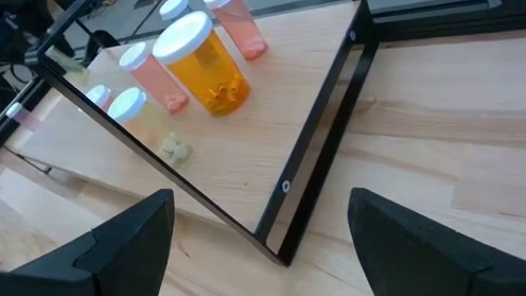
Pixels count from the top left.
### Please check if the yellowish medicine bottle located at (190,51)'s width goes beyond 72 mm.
Nope.

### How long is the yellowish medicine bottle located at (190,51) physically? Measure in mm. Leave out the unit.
74

